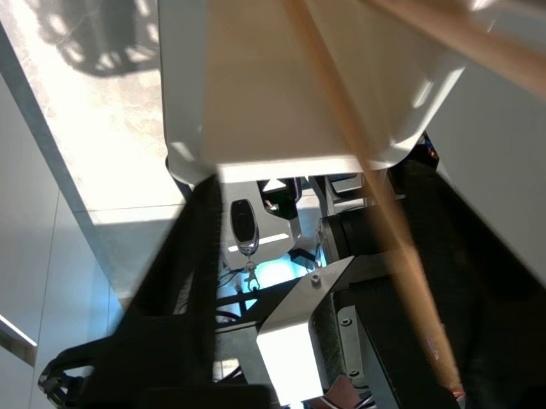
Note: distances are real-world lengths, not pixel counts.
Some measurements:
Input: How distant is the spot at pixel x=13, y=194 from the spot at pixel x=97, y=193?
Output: 404 millimeters.
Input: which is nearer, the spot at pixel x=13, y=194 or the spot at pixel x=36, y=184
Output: The spot at pixel x=13, y=194.
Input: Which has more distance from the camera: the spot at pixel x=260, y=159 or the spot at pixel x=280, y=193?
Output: The spot at pixel x=280, y=193.
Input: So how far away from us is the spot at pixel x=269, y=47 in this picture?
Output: 143 millimeters.
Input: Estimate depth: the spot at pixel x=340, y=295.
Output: 409 millimeters.
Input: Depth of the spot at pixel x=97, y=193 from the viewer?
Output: 1044 millimeters.
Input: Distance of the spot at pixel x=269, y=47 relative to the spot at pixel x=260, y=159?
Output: 46 millimeters.
